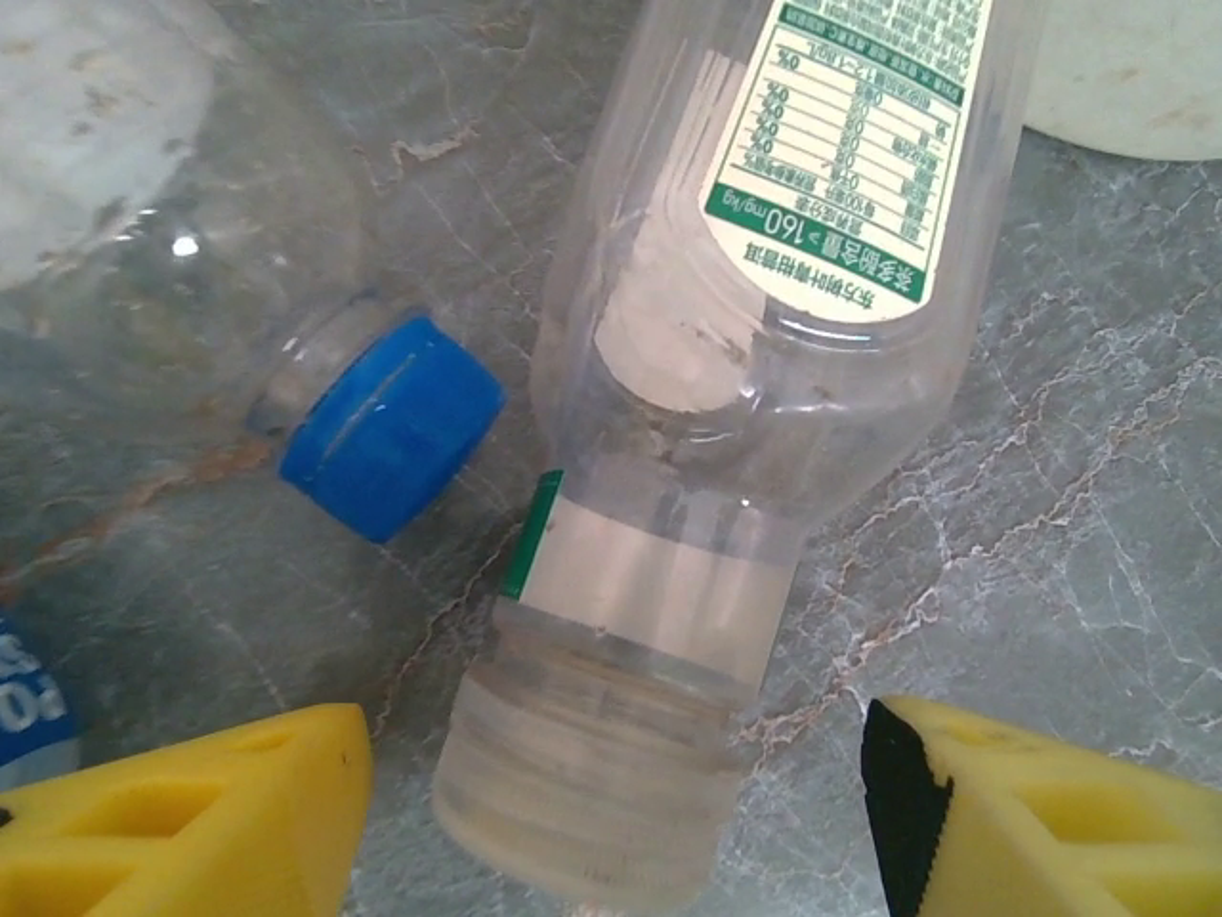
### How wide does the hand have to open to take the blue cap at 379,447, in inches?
Looks like 0.7 inches.

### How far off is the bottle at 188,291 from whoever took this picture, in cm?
I'd estimate 9.0 centimeters.

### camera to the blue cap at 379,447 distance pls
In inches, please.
Approximately 3.8 inches.

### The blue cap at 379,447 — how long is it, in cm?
2.8 centimeters end to end.

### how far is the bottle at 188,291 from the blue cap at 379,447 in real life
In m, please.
About 0.029 meters, straight-line.

